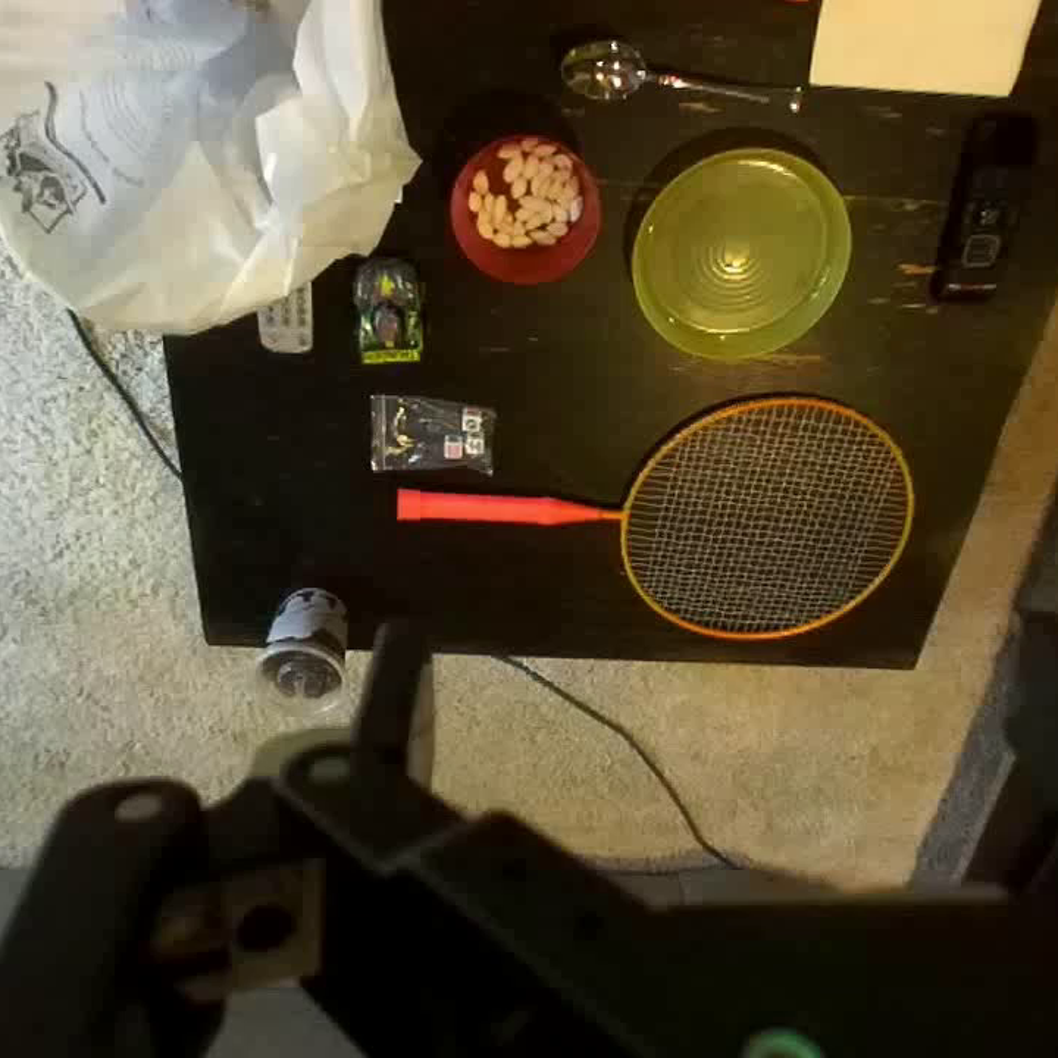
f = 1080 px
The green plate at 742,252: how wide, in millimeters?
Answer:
189 mm
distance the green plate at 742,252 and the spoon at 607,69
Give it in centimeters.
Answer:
19.2 cm
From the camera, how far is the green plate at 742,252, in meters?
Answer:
0.927 m
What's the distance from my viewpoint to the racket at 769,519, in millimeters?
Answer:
1091 mm
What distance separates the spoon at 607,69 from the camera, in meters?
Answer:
0.840 m
